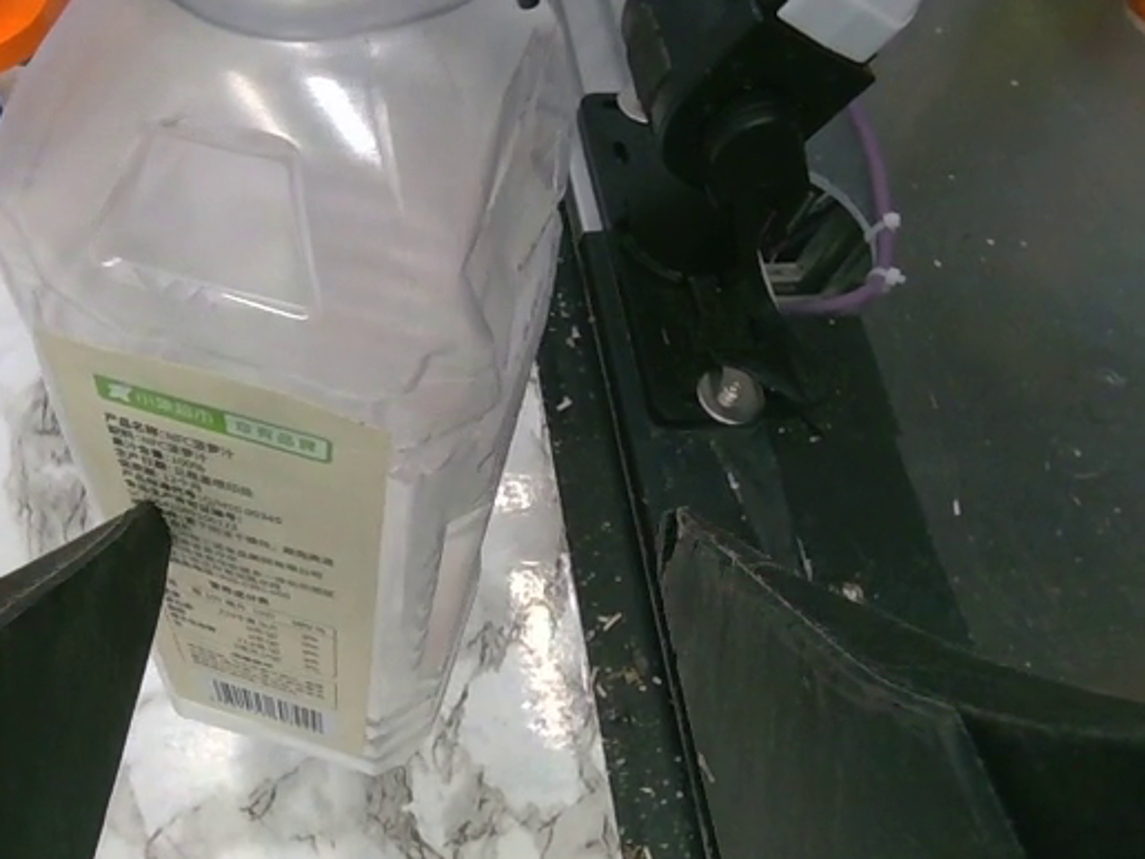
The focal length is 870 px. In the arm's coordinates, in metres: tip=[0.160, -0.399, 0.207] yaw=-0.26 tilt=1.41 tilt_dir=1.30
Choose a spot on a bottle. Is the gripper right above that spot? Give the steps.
Bottle: at (280, 156)
Spot straight below the gripper: (410, 537)
Error right in the image ≈ -0.017 m
Error up in the image ≈ 0.017 m
Image right, in the arm's axes = (cos(yaw), sin(yaw)) = (cos(-0.26), sin(-0.26)) = (0.966, -0.257)
Image up, in the arm's axes = (-sin(yaw), cos(yaw)) = (0.257, 0.966)
Move = error right * image right + error up * image up = -0.017 * (0.966, -0.257) + 0.017 * (0.257, 0.966) = (-0.012, 0.021) m
Target = tip + move = (0.160, -0.399) + (-0.012, 0.021) = (0.148, -0.378) m
Distance to move = sqrt((-0.012)^2 + 0.021^2) = 0.024 m
Lined up (within 0.02 m)? 0.024 >= 0.02, so no
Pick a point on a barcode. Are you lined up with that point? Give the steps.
Barcode: at (236, 695)
Spot straight below the gripper: (410, 537)
Error right in the image ≈ -0.037 m
Error up in the image ≈ -0.014 m
Image right, in the arm's axes = (cos(yaw), sin(yaw)) = (cos(-0.26), sin(-0.26)) = (0.966, -0.257)
Image up, in the arm's axes = (-sin(yaw), cos(yaw)) = (0.257, 0.966)
Move = error right * image right + error up * image up = -0.037 * (0.966, -0.257) + (-0.014) * (0.257, 0.966) = (-0.039, -0.004) m
Target = tip + move = (0.160, -0.399) + (-0.039, -0.004) = (0.121, -0.403) m
Distance to move = sqrt((-0.039)^2 + (-0.004)^2) = 0.039 m
Lined up (within 0.02 m)? 0.039 >= 0.02, so no
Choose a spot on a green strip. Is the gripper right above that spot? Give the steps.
Green strip: at (223, 422)
Spot straight below the gripper: (410, 537)
Error right in the image ≈ -0.027 m
Error up in the image ≈ 0.002 m
Image right, in the arm's axes = (cos(yaw), sin(yaw)) = (cos(-0.26), sin(-0.26)) = (0.966, -0.257)
Image up, in the arm's axes = (-sin(yaw), cos(yaw)) = (0.257, 0.966)
Move = error right * image right + error up * image up = -0.027 * (0.966, -0.257) + 0.002 * (0.257, 0.966) = (-0.026, 0.009) m
Target = tip + move = (0.160, -0.399) + (-0.026, 0.009) = (0.134, -0.390) m
Distance to move = sqrt((-0.026)^2 + 0.009^2) = 0.028 m
Lined up (within 0.02 m)? 0.028 >= 0.02, so no
